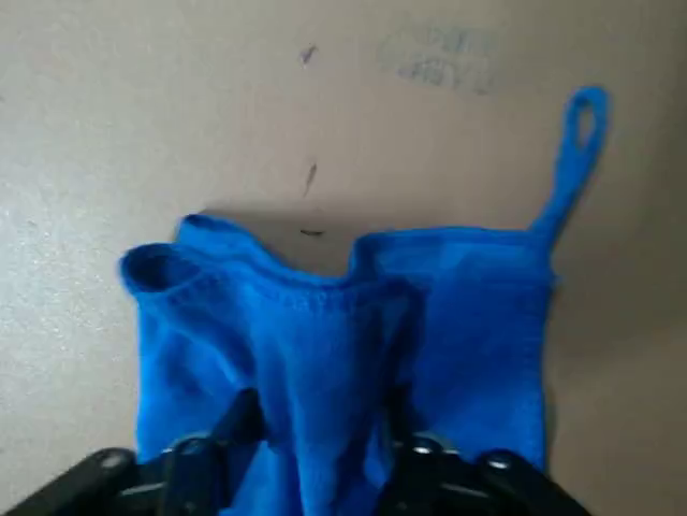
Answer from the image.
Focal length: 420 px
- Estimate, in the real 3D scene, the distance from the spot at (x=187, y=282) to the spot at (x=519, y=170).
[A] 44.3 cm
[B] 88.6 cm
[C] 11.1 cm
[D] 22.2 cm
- [C] 11.1 cm
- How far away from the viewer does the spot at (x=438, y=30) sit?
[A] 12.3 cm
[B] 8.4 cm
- [A] 12.3 cm
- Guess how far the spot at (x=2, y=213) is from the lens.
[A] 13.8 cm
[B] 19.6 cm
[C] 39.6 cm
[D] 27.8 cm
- [A] 13.8 cm
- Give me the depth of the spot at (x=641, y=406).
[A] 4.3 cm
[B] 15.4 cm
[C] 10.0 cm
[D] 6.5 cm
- [B] 15.4 cm
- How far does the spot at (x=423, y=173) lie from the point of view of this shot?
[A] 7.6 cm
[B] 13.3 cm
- [B] 13.3 cm
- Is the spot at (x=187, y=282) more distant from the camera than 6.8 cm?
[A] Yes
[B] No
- [A] Yes
